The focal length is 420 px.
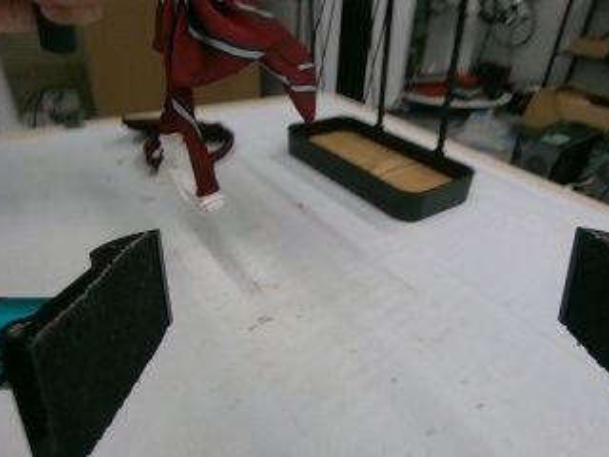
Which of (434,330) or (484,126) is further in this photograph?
(484,126)

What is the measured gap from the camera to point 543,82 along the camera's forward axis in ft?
8.992

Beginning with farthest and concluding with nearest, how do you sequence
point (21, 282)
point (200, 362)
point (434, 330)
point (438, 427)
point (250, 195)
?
point (250, 195)
point (21, 282)
point (434, 330)
point (200, 362)
point (438, 427)

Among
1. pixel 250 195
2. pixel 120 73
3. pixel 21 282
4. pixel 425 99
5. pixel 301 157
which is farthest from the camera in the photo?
pixel 425 99

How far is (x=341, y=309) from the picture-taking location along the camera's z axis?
0.265 m

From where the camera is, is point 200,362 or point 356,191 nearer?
point 200,362

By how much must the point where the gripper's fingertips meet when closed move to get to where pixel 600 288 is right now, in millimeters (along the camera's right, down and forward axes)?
(47, 6, -30)

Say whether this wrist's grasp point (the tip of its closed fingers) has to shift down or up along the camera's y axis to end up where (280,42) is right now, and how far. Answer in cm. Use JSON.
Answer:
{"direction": "up", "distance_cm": 11.5}

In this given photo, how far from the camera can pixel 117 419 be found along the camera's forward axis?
198 mm

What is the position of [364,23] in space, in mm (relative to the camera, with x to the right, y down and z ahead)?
(176, -598, 1198)

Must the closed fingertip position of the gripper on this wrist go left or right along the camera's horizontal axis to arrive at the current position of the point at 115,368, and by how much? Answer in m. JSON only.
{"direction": "left", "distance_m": 0.044}

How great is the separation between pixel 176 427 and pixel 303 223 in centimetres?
19.3

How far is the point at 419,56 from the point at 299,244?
2834 mm

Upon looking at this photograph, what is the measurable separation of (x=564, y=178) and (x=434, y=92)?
152.9 cm

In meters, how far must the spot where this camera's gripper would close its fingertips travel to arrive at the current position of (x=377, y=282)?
0.183

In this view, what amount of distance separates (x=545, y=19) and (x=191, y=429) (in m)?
3.431

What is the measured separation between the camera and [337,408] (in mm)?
205

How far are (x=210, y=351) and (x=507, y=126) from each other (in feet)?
9.430

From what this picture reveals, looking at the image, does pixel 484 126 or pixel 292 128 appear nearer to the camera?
pixel 292 128

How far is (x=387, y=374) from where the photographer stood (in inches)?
8.78

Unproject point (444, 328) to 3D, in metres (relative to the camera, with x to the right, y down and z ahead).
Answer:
(0.087, 0.062, 0.253)

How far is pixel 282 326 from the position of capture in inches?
9.87

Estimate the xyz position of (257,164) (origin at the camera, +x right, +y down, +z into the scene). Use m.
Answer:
(-0.050, -0.069, 0.453)

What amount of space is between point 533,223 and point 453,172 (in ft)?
0.292

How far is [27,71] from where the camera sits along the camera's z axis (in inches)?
64.45

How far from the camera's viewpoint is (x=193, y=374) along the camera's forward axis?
221mm

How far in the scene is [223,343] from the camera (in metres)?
0.238
